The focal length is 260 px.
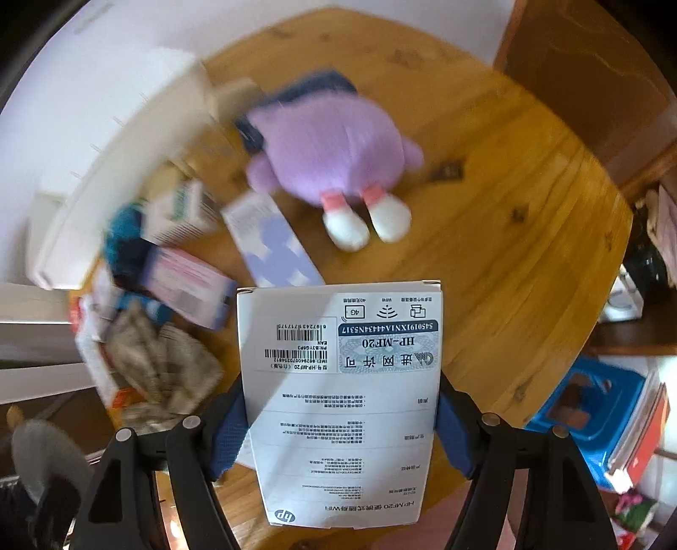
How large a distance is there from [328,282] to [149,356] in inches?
6.31

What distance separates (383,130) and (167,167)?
0.699ft

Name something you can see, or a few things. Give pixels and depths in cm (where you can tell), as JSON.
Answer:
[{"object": "purple-patterned box", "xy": [275, 250]}, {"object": "purple plush toy", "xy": [334, 152]}, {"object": "blue stool", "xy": [588, 406]}, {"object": "white HP box", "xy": [343, 381], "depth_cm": 8.7}]

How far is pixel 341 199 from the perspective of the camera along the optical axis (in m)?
0.164

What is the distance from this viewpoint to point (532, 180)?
18.3 cm

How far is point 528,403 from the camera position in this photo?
159mm

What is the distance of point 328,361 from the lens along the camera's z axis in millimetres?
88

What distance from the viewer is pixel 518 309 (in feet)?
0.558

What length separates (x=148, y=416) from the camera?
161 millimetres

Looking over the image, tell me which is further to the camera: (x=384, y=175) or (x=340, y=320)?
(x=384, y=175)

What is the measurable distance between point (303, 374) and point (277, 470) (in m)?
0.048

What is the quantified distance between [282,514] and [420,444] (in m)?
0.075

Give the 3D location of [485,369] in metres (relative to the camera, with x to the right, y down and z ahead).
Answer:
(0.111, 0.055, 0.167)

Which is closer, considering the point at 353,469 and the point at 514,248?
the point at 353,469

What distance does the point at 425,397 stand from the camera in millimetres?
86

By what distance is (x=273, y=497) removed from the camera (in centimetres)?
9.1

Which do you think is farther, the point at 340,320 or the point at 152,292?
the point at 152,292

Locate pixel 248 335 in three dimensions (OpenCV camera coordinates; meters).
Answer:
(-0.032, 0.014, 0.091)
